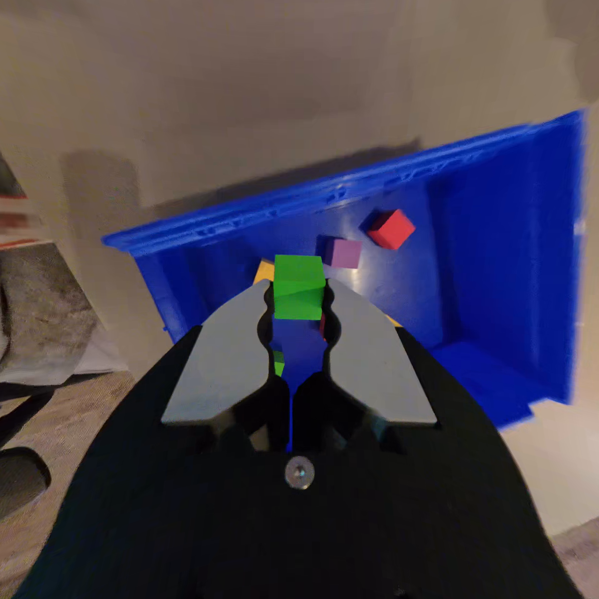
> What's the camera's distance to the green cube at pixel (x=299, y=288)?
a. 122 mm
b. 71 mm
a
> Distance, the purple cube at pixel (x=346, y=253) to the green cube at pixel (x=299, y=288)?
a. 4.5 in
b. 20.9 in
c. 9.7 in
a
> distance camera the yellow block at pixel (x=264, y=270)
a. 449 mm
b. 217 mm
b
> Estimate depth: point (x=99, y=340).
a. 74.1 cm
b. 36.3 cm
b
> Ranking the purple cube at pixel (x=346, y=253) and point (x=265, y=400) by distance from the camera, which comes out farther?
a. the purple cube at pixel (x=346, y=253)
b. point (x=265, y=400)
a
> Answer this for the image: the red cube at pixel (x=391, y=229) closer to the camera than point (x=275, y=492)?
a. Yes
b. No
b
